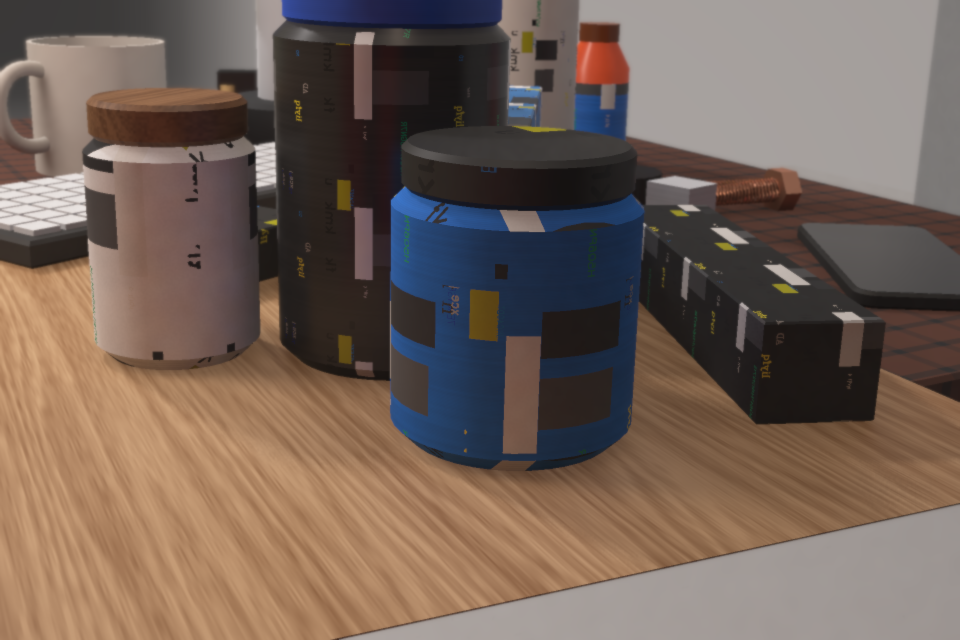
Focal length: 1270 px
the spot at x=75, y=201 camera depth ... 69.4 centimetres
the jar at x=514, y=295 depth from viewpoint ... 37.5 centimetres
less depth (the bottle at x=601, y=81 vs the spot at x=692, y=210) ... The spot at x=692, y=210
the spot at x=599, y=34 vs the bolt at x=764, y=190 closest ... The bolt at x=764, y=190
closer to viewer the spot at x=460, y=333 vs the spot at x=80, y=218 ... The spot at x=460, y=333
the spot at x=568, y=423 z-depth ... 39.1 centimetres
the spot at x=75, y=201 ↔ the bottle at x=601, y=81 distance ... 40.0 centimetres
